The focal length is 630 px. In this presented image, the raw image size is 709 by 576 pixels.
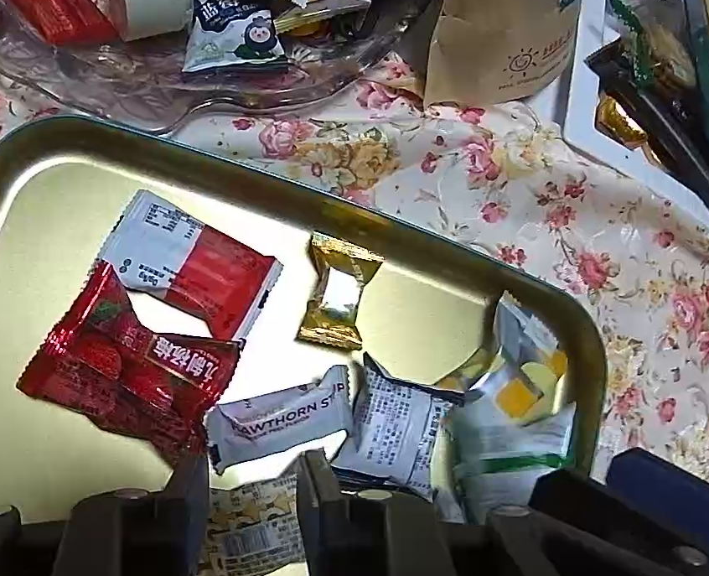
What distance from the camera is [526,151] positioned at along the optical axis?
12.69 inches

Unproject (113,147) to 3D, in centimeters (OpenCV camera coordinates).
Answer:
(-11.0, -6.7, 27.1)

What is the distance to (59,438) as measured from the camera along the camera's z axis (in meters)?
0.239

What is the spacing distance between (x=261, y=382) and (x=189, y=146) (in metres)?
0.110

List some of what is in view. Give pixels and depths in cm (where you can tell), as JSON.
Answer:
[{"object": "white Hawthorn strip", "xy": [281, 420], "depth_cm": 25.8}, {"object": "gold candy", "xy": [335, 294], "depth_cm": 28.6}, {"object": "glass dish", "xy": [84, 59]}, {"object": "red strawberry packet", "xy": [126, 370], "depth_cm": 23.3}, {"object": "green-and-white packet", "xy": [511, 454], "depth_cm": 27.0}, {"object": "red-and-white packet", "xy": [193, 269], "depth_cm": 26.6}]

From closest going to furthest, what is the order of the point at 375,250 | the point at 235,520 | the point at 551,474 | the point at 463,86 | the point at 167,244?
the point at 551,474 → the point at 235,520 → the point at 167,244 → the point at 375,250 → the point at 463,86

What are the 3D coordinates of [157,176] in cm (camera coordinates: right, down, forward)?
(-9.1, -5.3, 28.0)

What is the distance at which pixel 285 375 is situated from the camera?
0.907 ft

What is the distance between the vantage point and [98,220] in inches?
10.55

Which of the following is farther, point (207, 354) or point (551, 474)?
point (207, 354)

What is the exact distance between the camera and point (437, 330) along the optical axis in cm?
30.0

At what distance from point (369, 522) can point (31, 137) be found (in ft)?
0.780

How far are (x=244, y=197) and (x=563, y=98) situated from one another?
8.34 inches

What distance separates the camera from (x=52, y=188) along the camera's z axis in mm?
265

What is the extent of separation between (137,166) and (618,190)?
260 millimetres

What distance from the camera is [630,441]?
322 millimetres

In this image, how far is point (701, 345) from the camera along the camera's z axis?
0.356 metres

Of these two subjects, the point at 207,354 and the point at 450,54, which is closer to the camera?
the point at 207,354
